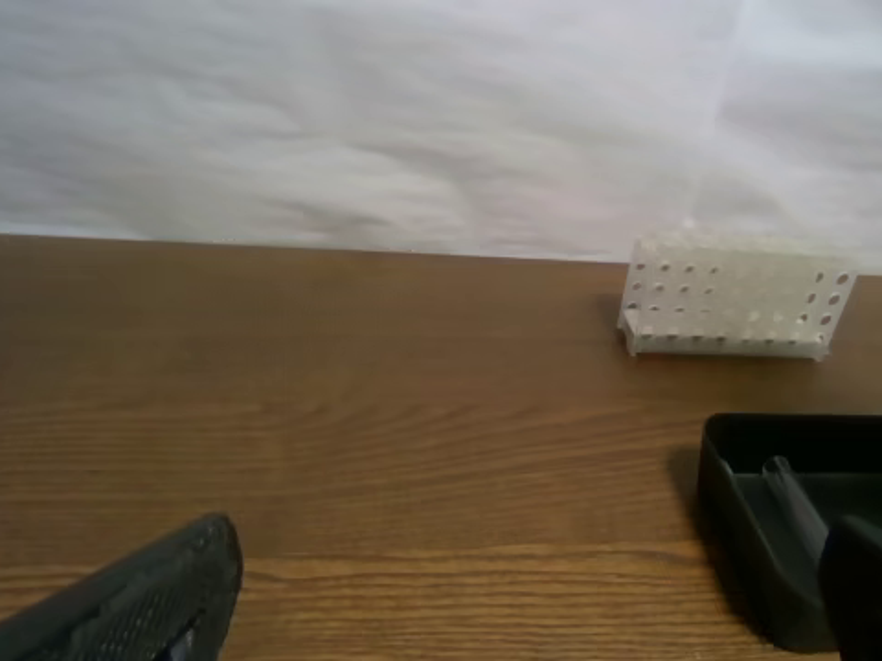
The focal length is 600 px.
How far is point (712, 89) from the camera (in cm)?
58.3
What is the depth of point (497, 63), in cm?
54.8
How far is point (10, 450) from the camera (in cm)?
33.6
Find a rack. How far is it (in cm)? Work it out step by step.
Location: (737, 300)
Opposite edges: (624, 291), (848, 298)
Apparent span = sqrt((848 - 624)^2 + (298 - 291)^2) = 224 px
Real span: about 18.9 cm
Distance = focal length * real span / apparent span = 600 * 18.9 / 224 = 50.6 cm
